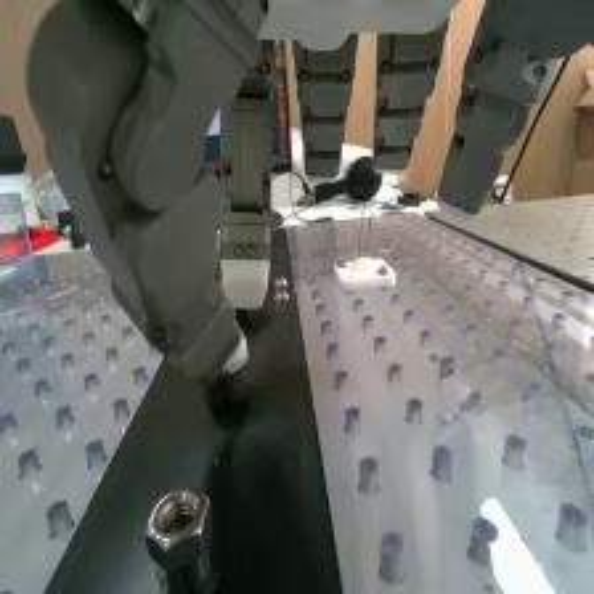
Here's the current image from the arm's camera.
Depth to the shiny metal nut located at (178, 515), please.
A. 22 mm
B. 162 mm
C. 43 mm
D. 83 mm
D

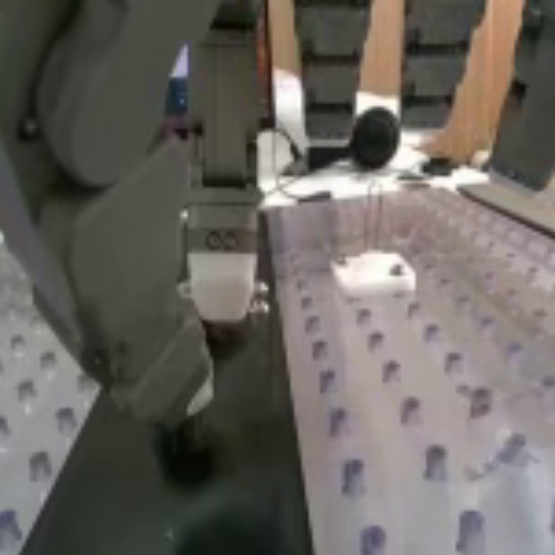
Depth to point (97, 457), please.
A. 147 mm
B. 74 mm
A

